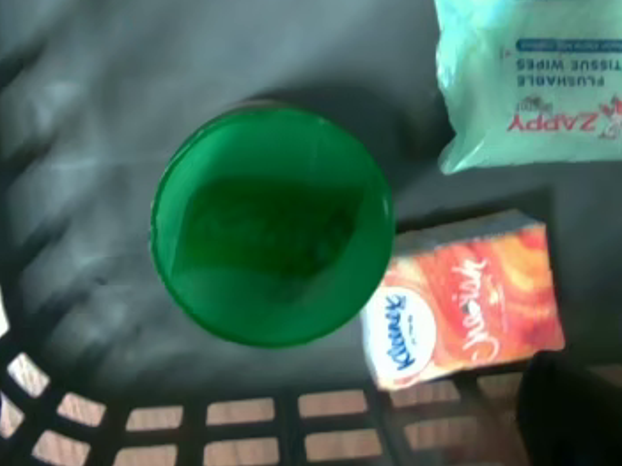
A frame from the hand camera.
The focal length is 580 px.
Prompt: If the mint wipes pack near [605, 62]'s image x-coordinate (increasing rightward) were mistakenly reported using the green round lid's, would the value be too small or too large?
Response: too small

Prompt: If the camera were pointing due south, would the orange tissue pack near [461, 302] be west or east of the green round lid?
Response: west

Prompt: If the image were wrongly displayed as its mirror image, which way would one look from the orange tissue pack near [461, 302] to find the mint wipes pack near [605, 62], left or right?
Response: left

